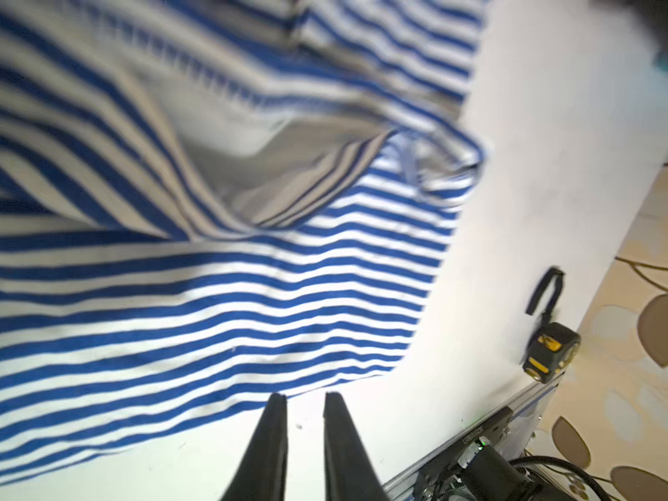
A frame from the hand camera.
farther object (the spot at pixel column 276, row 476 | the spot at pixel column 540, row 204):
spot at pixel column 540, row 204
farther object (the spot at pixel column 317, row 445 | the spot at pixel column 412, row 196):
spot at pixel column 317, row 445
farther object (the spot at pixel column 413, row 472 | the spot at pixel column 182, row 400):
spot at pixel column 413, row 472
